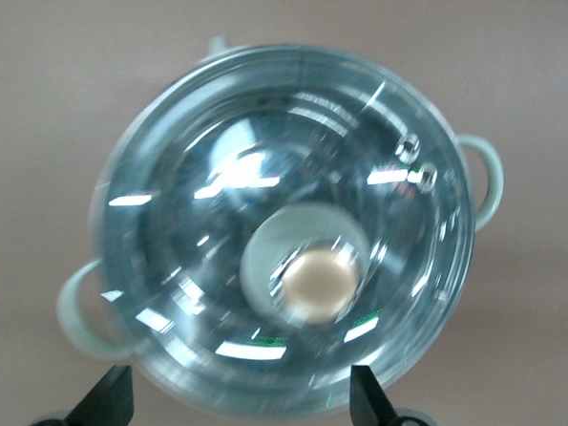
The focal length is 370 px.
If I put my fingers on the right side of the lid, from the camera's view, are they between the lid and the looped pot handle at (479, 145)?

yes

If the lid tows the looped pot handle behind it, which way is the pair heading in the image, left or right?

left

